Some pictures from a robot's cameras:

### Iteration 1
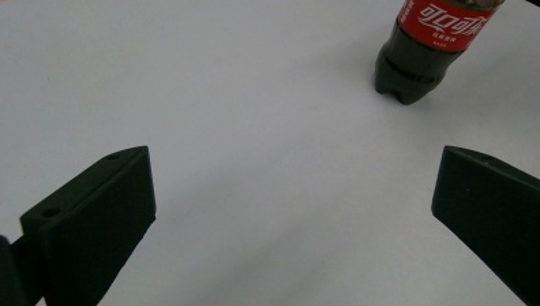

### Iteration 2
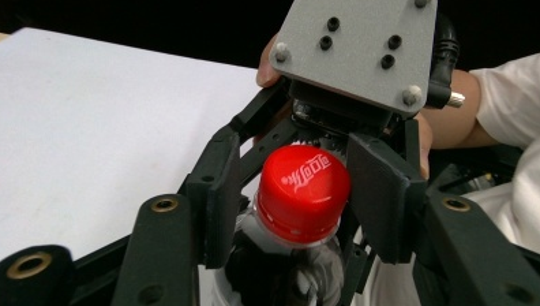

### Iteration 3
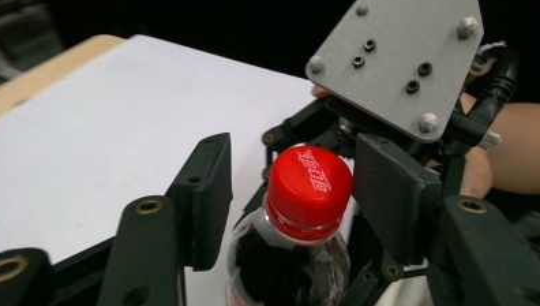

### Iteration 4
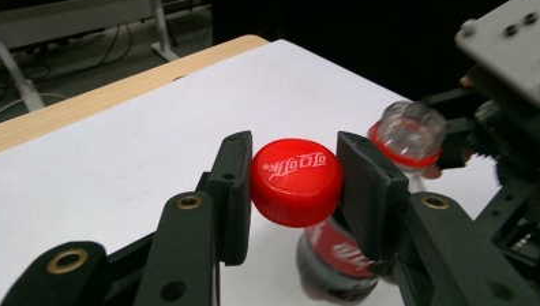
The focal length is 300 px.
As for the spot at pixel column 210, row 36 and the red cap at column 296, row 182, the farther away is the spot at pixel column 210, row 36.
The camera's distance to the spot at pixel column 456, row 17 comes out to 76.4 cm.
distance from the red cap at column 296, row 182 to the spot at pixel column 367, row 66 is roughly 104.1 cm
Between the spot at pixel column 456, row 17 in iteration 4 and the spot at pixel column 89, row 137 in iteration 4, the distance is 88.3 cm.
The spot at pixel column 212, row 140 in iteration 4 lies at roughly 42.3 cm from the camera.
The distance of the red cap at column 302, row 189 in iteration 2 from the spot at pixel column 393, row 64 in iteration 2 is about 5.0 cm.
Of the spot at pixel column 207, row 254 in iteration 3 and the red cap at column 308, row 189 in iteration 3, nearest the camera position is the spot at pixel column 207, row 254 in iteration 3.
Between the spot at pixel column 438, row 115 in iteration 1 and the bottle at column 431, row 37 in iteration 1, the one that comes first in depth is the bottle at column 431, row 37 in iteration 1.
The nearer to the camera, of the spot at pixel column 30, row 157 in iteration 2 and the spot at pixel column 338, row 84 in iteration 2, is the spot at pixel column 338, row 84 in iteration 2.
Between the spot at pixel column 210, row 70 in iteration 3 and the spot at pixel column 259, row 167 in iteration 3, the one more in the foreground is the spot at pixel column 259, row 167 in iteration 3.
